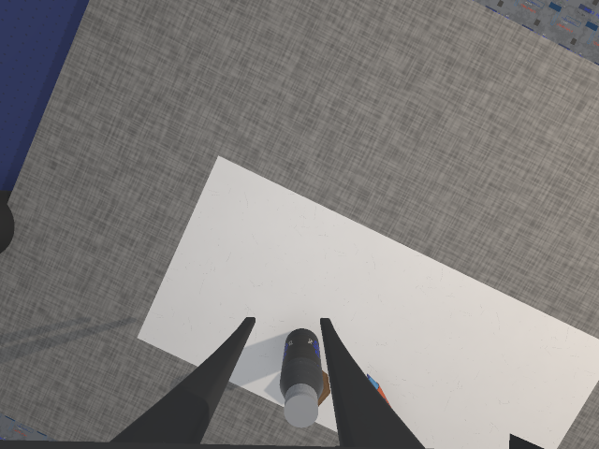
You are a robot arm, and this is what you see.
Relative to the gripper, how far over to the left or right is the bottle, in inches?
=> Right by 0.4 inches
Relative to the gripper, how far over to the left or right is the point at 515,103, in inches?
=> Right by 10.3 inches
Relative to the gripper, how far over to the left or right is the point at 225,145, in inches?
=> Left by 3.4 inches
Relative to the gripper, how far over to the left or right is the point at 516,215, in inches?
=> Right by 10.7 inches
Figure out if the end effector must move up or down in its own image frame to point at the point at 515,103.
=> Up
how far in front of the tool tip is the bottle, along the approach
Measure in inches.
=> 2.4 inches
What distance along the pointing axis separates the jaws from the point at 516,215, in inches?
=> 5.3 inches
